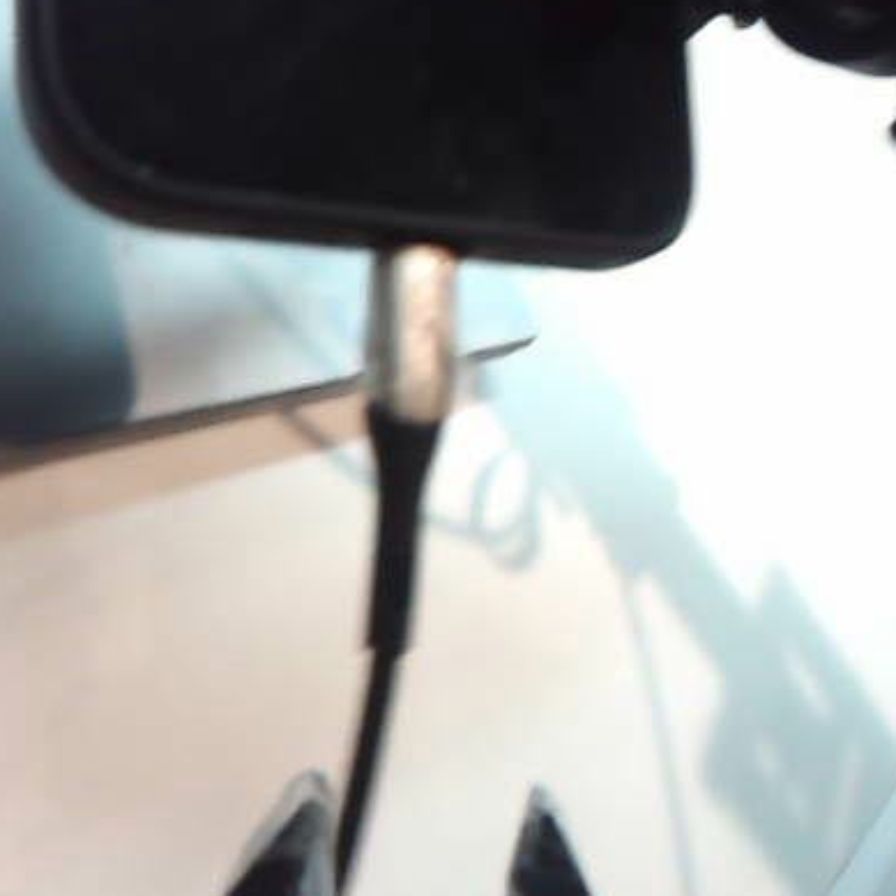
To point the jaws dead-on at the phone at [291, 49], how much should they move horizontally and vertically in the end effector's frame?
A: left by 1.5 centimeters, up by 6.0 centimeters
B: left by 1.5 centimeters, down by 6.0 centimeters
A
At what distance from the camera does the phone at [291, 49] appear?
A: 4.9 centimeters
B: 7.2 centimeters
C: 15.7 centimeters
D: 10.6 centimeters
D
